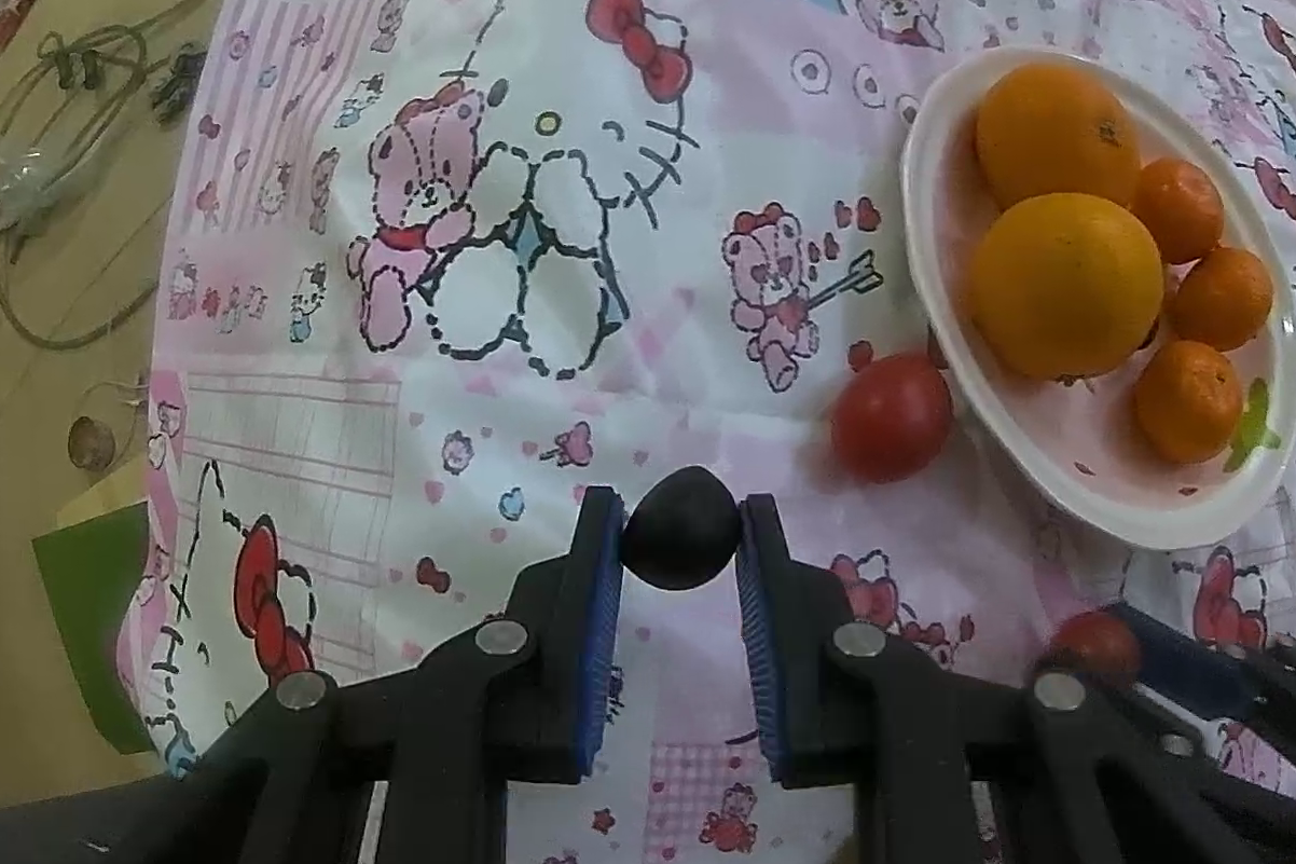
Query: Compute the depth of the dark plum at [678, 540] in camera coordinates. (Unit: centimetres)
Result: It's roughly 10.7 cm from the lens.
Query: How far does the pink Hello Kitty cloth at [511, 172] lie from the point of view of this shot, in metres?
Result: Approximately 0.176 m.
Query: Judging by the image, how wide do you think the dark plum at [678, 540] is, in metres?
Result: 0.022 m
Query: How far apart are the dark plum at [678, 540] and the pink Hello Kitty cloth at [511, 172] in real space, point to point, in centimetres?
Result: About 11.6 cm.
